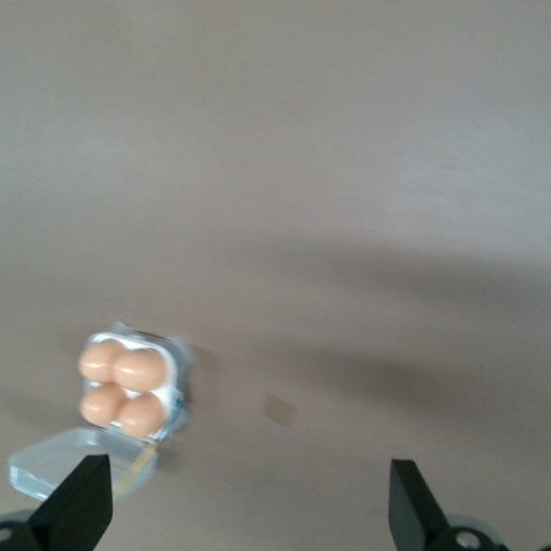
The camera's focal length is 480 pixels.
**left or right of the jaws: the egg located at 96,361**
Left.

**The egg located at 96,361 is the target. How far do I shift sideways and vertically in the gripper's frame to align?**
Left 171 mm, down 39 mm.

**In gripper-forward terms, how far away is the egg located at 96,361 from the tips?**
295 mm.

